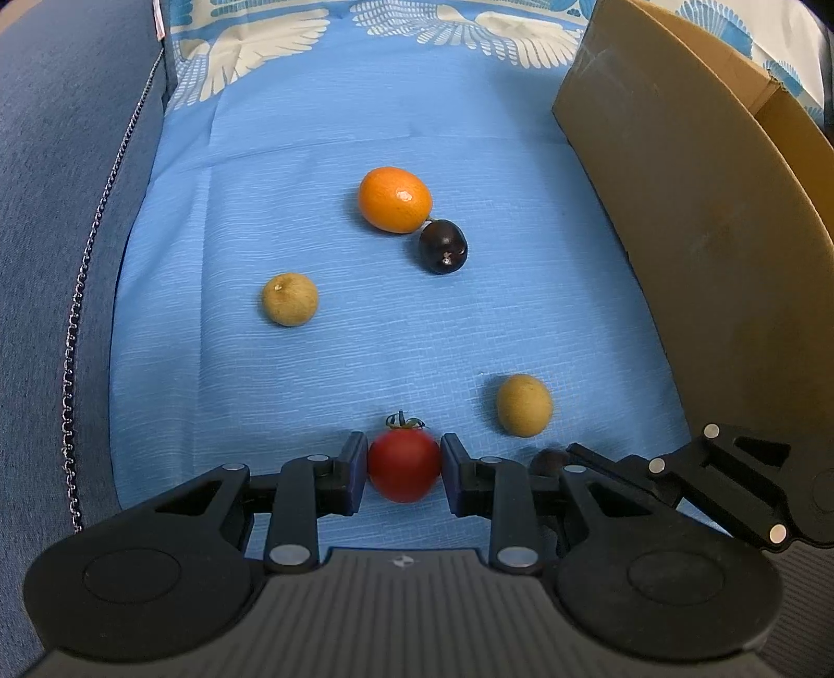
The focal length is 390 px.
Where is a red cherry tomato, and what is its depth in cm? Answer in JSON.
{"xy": [404, 467], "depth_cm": 13.7}
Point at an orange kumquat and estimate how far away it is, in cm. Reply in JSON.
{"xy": [395, 199], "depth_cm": 19.1}
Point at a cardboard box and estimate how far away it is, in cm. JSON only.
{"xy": [678, 234], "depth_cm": 17.6}
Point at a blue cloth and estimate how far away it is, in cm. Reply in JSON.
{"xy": [365, 338], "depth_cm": 19.0}
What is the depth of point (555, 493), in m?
0.091
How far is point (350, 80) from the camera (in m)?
0.257
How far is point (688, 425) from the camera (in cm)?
18.9
